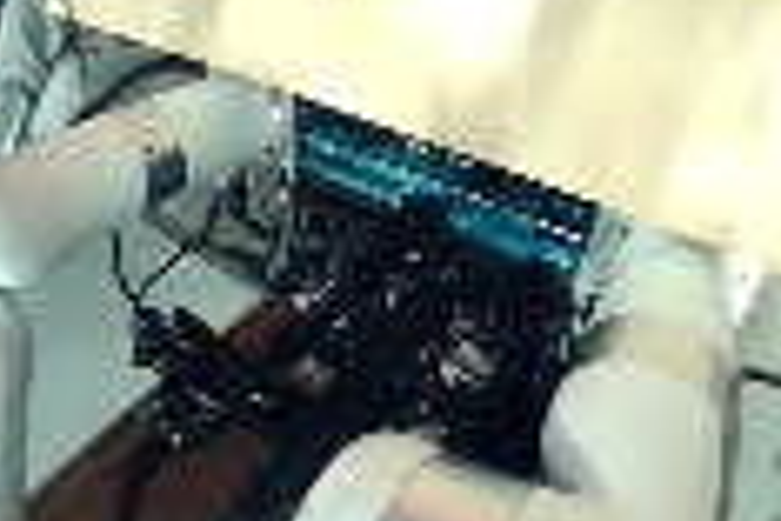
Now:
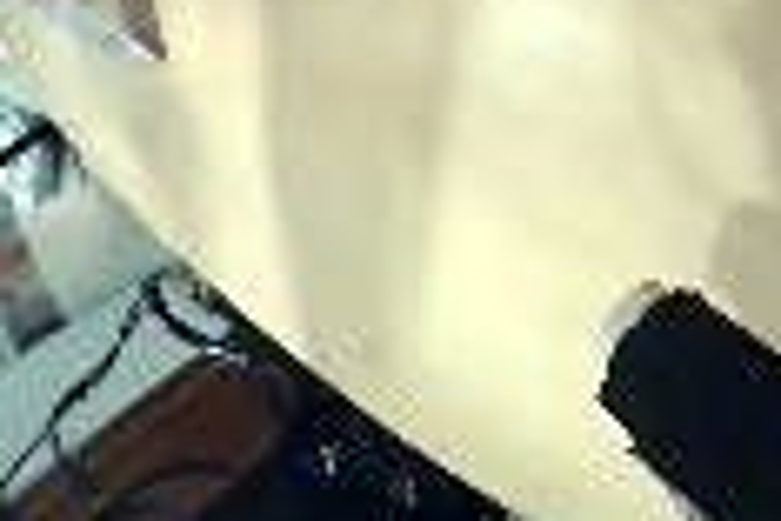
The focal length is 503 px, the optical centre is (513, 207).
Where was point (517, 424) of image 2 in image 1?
[592, 105]
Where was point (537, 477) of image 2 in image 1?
[604, 150]
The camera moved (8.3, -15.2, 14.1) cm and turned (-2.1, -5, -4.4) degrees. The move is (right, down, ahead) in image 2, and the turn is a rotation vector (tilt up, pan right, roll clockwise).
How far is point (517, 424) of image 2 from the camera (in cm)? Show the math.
Same point in image 1: (592, 105)
Lens distortion: too large to triangulate
Estimated depth ≈ 17.4 cm
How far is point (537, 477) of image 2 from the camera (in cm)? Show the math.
Same point in image 1: (604, 150)
Lens distortion: too large to triangulate
Estimated depth ≈ 18.5 cm
